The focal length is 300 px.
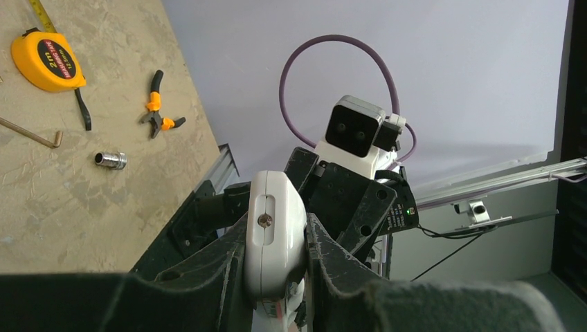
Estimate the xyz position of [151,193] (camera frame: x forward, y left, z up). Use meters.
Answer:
(0.431, 0.214, -0.036)

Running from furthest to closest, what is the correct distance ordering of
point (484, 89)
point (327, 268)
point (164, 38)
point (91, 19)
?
point (484, 89) > point (164, 38) > point (91, 19) > point (327, 268)

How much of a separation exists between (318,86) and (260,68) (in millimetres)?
149

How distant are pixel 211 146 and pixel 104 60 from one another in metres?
0.325

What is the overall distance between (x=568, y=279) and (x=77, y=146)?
11.396ft

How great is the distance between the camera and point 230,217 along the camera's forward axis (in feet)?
1.682

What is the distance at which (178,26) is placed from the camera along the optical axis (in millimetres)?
691

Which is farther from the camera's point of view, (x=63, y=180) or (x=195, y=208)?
(x=195, y=208)

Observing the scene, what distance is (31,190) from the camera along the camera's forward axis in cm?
26.2

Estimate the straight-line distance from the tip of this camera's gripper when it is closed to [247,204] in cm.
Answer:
35.3

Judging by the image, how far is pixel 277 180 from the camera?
118 millimetres

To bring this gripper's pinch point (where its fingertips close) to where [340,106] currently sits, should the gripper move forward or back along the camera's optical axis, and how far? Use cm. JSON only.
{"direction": "forward", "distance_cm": 9.7}

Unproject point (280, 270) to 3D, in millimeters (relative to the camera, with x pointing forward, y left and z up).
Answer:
(102, 6, -35)

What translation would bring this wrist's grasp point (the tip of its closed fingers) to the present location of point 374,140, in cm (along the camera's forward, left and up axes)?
(9.9, -7.1, 4.8)

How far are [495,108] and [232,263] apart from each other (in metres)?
0.905

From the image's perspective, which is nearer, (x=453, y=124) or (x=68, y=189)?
(x=68, y=189)

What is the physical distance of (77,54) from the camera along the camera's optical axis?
35.6 cm

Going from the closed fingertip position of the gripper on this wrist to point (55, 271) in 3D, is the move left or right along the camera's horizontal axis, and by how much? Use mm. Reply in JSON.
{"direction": "left", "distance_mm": 211}

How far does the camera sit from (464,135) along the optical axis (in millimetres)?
813

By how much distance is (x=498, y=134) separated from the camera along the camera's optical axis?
31.97 inches

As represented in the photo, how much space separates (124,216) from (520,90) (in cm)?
92.5

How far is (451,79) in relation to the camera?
29.56 inches

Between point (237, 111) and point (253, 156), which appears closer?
point (237, 111)

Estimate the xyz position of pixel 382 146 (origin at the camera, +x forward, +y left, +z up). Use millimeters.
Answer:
(251, -71, 19)

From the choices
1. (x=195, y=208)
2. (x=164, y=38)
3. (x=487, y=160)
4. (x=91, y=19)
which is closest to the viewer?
(x=91, y=19)

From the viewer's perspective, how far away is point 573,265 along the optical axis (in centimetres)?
245.4

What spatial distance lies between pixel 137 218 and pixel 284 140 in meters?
0.471
